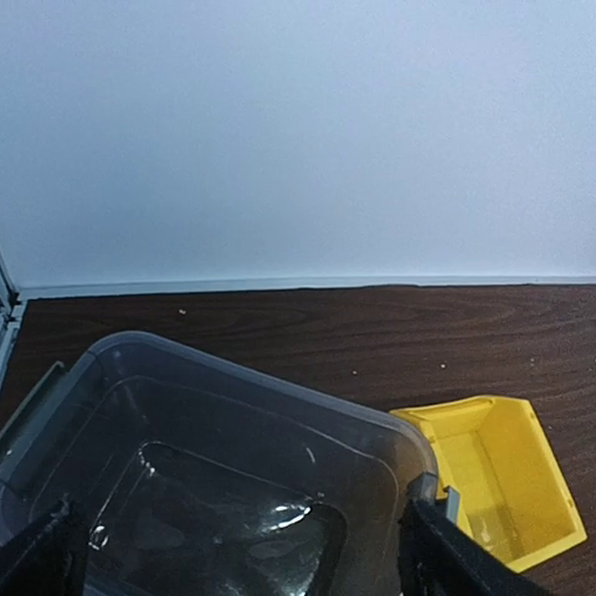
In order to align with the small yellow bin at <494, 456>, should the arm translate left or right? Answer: Right
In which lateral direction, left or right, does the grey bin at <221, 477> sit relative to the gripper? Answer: Left
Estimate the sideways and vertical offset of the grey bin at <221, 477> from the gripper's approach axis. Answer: Left 1.8 cm, down 18.8 cm
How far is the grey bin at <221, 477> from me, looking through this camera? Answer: About 34.5 cm
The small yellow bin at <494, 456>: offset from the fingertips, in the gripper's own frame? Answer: Right 25.0 cm, down 18.7 cm, forward 19.4 cm
